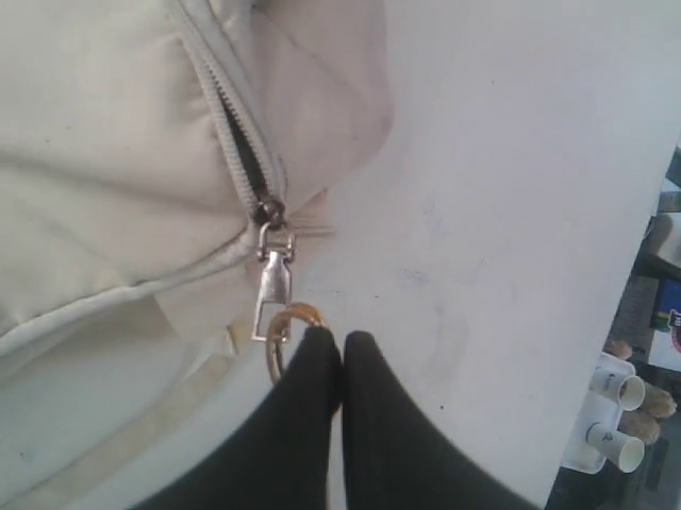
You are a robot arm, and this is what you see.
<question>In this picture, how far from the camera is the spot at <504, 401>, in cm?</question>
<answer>39 cm</answer>
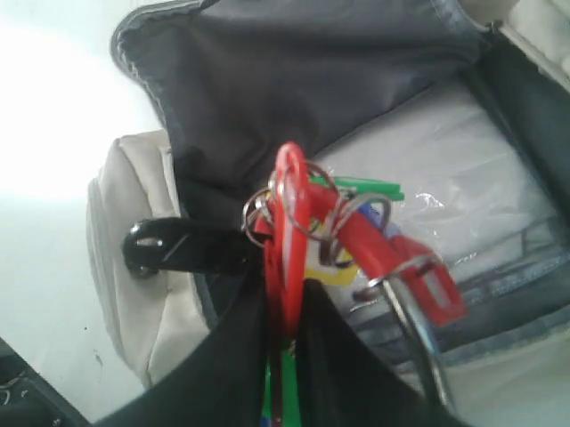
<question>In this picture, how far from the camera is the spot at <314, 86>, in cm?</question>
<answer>41 cm</answer>
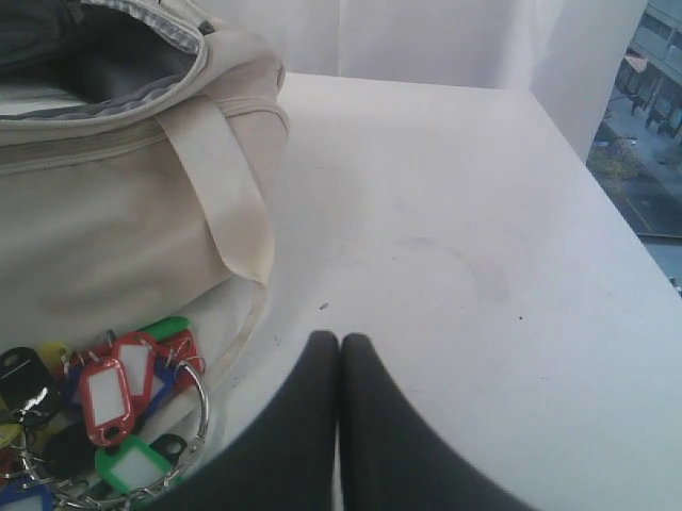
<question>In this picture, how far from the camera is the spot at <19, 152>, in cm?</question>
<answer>26 cm</answer>
